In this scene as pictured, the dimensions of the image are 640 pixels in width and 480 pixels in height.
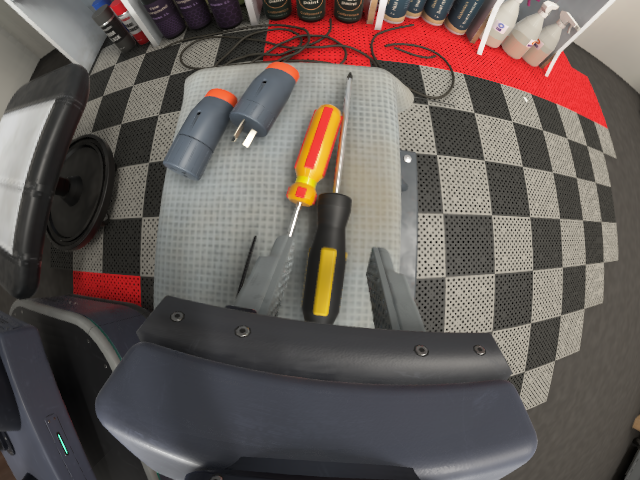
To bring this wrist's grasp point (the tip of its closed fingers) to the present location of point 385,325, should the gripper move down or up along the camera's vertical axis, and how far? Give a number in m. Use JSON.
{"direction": "down", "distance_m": 0.025}

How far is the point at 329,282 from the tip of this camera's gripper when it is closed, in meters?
0.046

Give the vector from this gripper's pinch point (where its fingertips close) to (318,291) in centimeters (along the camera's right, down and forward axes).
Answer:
(-0.8, 3.0, 4.0)

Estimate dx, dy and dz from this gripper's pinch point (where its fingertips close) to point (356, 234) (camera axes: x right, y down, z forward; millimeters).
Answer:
(26, -15, 76)

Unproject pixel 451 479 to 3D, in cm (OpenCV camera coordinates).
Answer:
(2.7, 5.0, 3.5)

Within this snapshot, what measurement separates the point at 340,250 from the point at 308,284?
3.7cm

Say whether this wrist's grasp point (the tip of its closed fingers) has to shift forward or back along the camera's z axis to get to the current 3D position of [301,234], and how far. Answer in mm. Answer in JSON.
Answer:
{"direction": "forward", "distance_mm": 76}

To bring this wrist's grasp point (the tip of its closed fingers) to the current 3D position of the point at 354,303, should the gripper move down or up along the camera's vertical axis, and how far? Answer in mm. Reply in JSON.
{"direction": "down", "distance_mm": 47}

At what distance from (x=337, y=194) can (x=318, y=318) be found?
100 mm

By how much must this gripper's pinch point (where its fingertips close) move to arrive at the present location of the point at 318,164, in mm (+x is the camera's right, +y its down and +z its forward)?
(-8, -74, 57)

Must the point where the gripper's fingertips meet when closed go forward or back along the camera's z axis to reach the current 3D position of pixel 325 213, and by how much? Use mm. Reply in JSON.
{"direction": "forward", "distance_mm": 50}

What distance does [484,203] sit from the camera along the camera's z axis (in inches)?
23.23

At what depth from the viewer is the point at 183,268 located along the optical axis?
0.772 ft

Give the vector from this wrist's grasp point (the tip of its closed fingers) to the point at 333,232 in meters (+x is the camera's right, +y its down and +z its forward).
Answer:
(0.004, -0.016, 0.048)

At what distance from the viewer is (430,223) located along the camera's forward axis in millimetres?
586

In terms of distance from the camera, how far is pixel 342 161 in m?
0.227

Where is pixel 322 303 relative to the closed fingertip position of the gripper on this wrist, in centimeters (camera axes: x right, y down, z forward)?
(-0.5, 3.9, 3.9)

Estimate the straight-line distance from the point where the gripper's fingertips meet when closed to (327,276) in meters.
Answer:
0.044

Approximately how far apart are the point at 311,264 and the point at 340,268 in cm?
2.3

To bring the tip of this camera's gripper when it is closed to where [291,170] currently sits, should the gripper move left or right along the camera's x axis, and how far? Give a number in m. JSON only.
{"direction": "left", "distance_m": 0.034}
